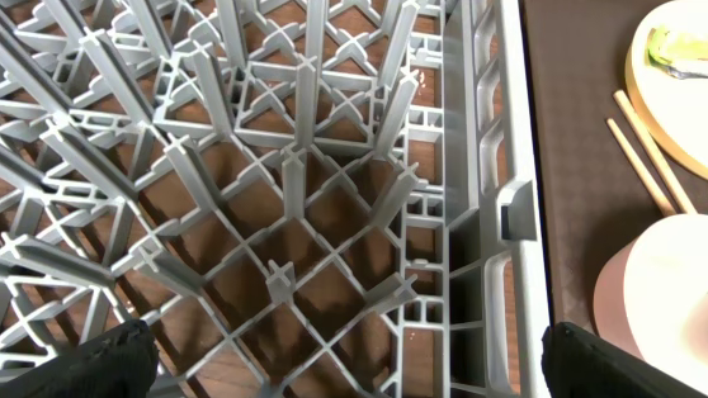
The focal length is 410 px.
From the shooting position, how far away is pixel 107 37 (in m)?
0.203

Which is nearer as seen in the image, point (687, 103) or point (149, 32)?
point (149, 32)

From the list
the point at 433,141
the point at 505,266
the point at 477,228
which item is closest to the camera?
the point at 505,266

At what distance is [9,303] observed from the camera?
23.0 centimetres

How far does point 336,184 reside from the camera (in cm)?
27.1

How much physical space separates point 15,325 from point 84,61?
17.7 centimetres

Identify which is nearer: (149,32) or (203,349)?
(203,349)

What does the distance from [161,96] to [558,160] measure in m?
0.290

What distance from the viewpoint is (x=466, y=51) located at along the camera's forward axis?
27.5 centimetres

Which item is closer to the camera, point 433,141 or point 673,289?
point 673,289

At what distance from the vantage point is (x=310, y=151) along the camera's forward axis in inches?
11.14

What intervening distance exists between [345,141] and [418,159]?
0.056 m

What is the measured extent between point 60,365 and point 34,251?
0.132 meters

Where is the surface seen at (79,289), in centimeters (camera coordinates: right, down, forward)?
(-15.9, 5.3, 23.3)

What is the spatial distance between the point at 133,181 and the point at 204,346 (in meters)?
0.113

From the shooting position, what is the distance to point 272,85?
0.301 m

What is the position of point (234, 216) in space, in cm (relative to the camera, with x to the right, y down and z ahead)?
(-7.9, 1.1, 26.8)

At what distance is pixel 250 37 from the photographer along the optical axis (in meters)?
0.315

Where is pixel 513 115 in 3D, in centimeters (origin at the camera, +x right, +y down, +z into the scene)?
(7.7, -4.0, 20.1)

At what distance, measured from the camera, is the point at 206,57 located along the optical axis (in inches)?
8.05

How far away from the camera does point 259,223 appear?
0.269 metres

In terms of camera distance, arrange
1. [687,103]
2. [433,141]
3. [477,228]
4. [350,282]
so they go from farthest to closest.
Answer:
1. [687,103]
2. [433,141]
3. [350,282]
4. [477,228]

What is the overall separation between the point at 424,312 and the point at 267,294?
0.318 ft
